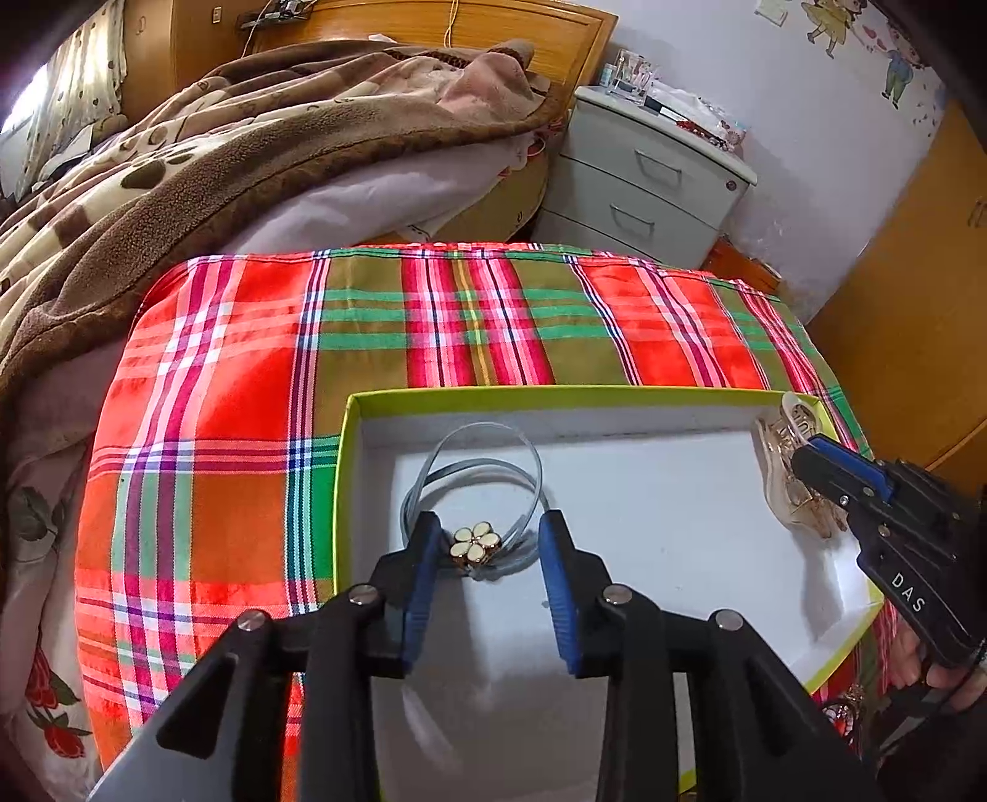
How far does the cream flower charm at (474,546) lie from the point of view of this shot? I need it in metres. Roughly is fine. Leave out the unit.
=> 0.12
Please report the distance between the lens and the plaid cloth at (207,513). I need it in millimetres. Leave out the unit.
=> 111
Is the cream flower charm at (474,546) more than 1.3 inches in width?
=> no
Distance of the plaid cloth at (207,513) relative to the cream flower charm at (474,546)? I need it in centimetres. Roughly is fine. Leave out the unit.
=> 10
